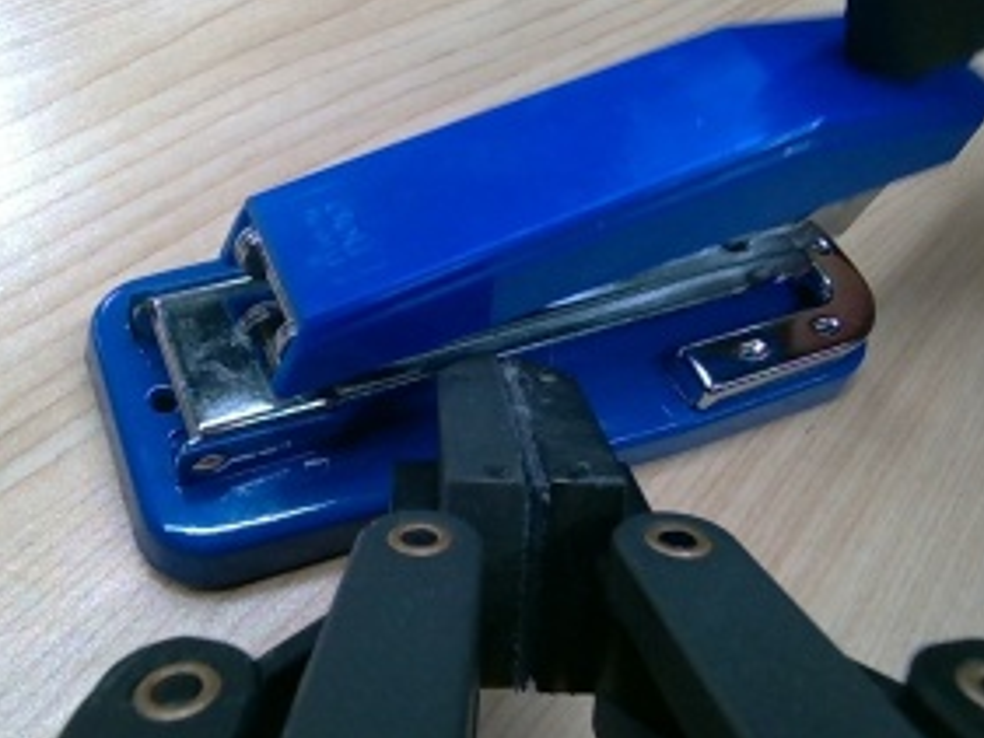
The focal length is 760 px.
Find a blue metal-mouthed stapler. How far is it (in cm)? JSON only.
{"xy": [586, 236], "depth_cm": 9.3}
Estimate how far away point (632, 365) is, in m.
0.125
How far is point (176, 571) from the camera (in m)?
0.099
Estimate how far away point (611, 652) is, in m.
0.066
